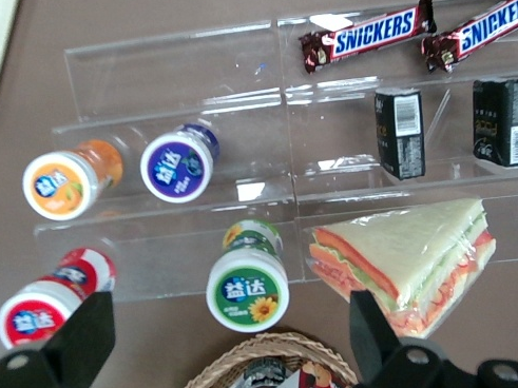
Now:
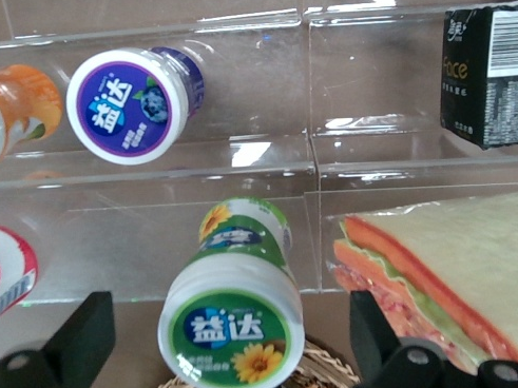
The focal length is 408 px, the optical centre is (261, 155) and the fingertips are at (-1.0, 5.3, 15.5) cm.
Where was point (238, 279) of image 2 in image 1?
[249, 261]
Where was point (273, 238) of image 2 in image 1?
[269, 242]
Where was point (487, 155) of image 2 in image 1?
[405, 184]
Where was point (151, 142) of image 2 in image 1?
[192, 188]
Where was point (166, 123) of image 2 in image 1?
[201, 176]
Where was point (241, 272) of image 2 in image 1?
[251, 257]
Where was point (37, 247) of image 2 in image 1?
[116, 261]
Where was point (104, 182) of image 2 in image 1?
[161, 215]
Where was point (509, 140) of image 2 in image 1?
[415, 174]
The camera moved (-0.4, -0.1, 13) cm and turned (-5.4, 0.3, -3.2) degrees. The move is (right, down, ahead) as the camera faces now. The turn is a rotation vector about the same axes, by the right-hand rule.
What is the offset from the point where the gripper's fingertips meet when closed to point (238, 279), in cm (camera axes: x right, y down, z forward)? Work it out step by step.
In image 1: (249, 261)
Lens distortion: small
Without the rotation = (249, 261) rotated by (5.4, -0.3, 3.2) degrees = (242, 220)
Parallax in y = 220 − 279 = -59 px
Pixels from centre = 220 − 155 = 65 px
Depth = (focal length × move down − pixels from centre × move ahead) / parallax = (408 × (-0.1) − 65 × 13) / (-59) = (-40.8 − 845) / (-59) = -885.8 / (-59) = 15.0 cm
Right of the camera = (x − centre x) × depth / focal length = (238 − 261) × 15.0 / 408 = -0.8 cm
Down from the camera = (y − centre y) × depth / focal length = (279 − 155) × 15.0 / 408 = 4.6 cm
Offset = (right, down, depth) − fingertips = (-0.8, 4.6, 15.0) − (-1.0, 5.3, 15.5) = (0.2, -0.7, -0.5) cm
Would closing now pinch that exact spot? yes
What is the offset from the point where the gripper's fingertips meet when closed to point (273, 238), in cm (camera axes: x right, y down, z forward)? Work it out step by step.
In image 1: (269, 242)
Lens distortion: small
Without the rotation = (269, 242) rotated by (5.4, -0.3, 3.2) degrees = (263, 203)
Parallax in y = 203 − 238 = -35 px
Pixels from centre = 203 − 155 = 48 px
Depth = (focal length × move down − pixels from centre × move ahead) / parallax = (408 × (-0.1) − 48 × 13) / (-35) = (-40.8 − 624) / (-35) = -664.8 / (-35) = 19.0 cm
Right of the camera = (x − centre x) × depth / focal length = (273 − 261) × 19.0 / 408 = 0.6 cm
Down from the camera = (y − centre y) × depth / focal length = (238 − 155) × 19.0 / 408 = 3.9 cm
Offset = (right, down, depth) − fingertips = (0.6, 3.9, 19.0) − (-1.0, 5.3, 15.5) = (1.6, -1.4, 3.5) cm
Would closing now pinch that exact spot? no
